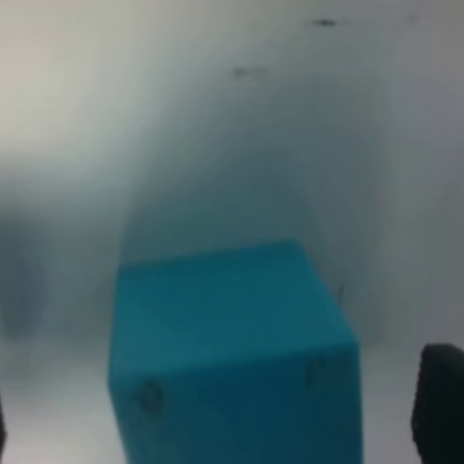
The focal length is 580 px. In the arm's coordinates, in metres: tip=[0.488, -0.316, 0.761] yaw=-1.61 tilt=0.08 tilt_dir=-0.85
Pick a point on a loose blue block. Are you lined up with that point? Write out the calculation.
Loose blue block: pixel (234, 348)
Spot straight below the gripper: (201, 385)
Gap right in the image ≈ 0.003 m
Gap up in the image ≈ 0.021 m
Image right, in the arm's axes = (cos(yaw), sin(yaw)) = (cos(-1.61), sin(-1.61)) = (-0.039, -0.999)
Image up, in the arm's axes = (-sin(yaw), cos(yaw)) = (0.999, -0.039)
Move = gap right × image right + gap up × image up = 0.003 × (-0.039, -0.999) + 0.021 × (0.999, -0.039) = (0.021, -0.004) m
New position = tip + move = (0.488, -0.316) + (0.021, -0.004) = (0.509, -0.320) m
Distance to move = √(0.021² + (-0.004)²) = 0.021 m
Lined up (within 0.02 m)? 0.021 ≥ 0.02, so no
